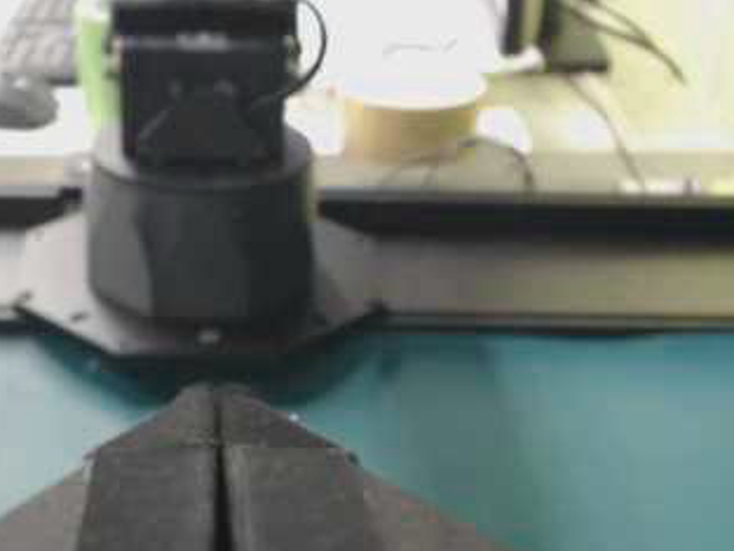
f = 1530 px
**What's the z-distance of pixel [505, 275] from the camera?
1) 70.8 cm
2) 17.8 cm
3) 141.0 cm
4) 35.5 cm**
1

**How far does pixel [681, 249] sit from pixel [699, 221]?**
2.8 cm

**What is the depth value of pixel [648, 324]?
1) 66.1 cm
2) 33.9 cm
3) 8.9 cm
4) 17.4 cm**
1

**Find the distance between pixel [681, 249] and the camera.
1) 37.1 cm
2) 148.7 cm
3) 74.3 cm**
3

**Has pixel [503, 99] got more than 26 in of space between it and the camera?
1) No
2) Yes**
2

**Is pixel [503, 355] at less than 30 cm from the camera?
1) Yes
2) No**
2

